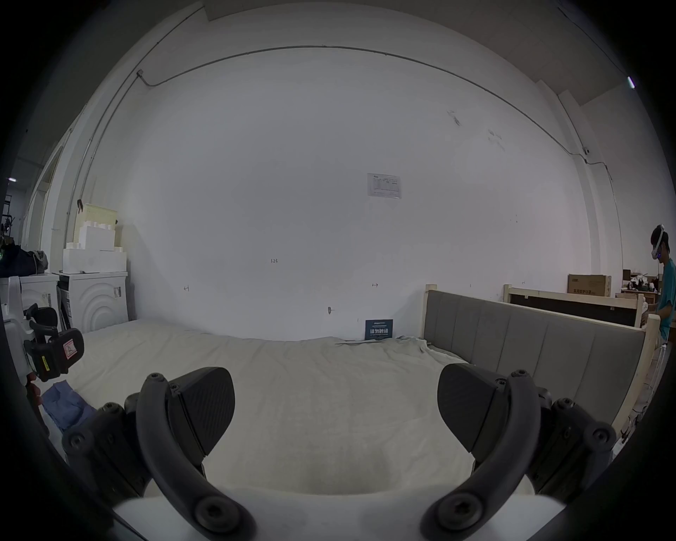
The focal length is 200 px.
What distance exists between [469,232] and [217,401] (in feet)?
5.27

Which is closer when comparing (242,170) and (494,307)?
(494,307)

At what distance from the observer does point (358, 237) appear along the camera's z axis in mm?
1195

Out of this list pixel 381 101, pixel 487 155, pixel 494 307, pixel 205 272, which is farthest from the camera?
pixel 487 155

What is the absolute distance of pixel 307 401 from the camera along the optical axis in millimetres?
531

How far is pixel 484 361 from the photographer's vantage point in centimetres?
56.5

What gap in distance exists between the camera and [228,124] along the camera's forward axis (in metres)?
1.10

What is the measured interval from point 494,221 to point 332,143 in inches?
55.16

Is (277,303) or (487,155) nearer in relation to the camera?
(277,303)

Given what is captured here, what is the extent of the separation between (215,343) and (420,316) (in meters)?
1.25

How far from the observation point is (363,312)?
1.20 m

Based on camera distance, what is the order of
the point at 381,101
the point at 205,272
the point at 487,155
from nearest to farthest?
the point at 205,272
the point at 381,101
the point at 487,155

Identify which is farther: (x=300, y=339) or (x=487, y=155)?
(x=487, y=155)

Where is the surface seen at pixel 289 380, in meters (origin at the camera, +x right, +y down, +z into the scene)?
(-0.179, 0.399, 0.645)

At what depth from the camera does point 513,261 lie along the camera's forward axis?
1.30 metres

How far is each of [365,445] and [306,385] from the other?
32.4 centimetres

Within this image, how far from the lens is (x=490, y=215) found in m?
1.28

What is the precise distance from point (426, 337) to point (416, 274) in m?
0.40

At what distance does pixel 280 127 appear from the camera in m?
1.14

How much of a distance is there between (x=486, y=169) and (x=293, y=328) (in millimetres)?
1981

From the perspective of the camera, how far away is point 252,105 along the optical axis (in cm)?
110.9

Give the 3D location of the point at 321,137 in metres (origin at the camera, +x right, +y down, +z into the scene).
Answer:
(-0.117, -0.911, 1.165)

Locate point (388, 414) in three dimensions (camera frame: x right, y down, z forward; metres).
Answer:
(0.141, 0.409, 0.465)
